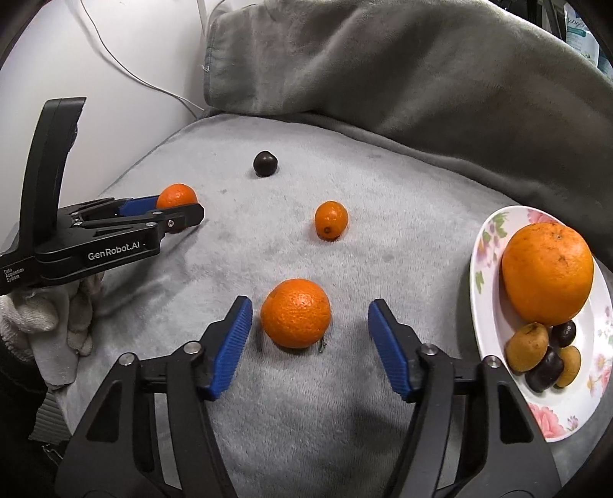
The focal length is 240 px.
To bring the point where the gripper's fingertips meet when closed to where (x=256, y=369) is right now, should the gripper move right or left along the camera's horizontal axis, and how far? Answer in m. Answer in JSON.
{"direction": "left", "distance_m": 0.029}

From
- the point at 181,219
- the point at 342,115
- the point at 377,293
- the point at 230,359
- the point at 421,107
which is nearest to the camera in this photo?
the point at 230,359

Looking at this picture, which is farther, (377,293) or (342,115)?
(342,115)

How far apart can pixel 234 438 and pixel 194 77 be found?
48.8 centimetres

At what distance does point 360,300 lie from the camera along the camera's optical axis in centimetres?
13.5

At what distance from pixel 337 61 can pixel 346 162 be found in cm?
11.6

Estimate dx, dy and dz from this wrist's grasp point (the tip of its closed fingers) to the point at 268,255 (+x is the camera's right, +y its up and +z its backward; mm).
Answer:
(-29, 27, -34)

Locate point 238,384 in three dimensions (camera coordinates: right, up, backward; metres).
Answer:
(-0.037, -0.077, -0.107)

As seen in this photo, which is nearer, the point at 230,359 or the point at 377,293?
the point at 230,359

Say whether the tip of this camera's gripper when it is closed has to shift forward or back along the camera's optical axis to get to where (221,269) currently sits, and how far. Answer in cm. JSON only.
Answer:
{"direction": "forward", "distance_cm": 2.9}

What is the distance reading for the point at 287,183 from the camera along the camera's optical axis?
0.212 metres

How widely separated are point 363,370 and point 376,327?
0.029 m

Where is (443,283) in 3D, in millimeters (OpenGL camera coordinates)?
(89, -27, -135)

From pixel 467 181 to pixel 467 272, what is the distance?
11.6 cm

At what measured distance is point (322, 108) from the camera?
0.894 feet

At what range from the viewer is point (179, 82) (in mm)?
295

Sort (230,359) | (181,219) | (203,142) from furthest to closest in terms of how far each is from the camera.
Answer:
(203,142)
(181,219)
(230,359)

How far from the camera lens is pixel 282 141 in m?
0.265

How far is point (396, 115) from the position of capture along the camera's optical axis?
0.225 meters

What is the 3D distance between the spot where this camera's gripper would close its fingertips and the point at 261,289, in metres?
0.036

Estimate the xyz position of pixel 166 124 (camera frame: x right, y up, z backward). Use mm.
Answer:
(-247, 206, -322)

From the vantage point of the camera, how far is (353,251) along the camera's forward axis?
158mm

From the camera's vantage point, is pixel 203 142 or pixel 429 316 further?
pixel 203 142

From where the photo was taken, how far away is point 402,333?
8.3 cm

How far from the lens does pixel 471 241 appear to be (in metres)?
0.151

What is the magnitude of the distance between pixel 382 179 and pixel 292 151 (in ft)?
0.347

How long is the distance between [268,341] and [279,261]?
56mm
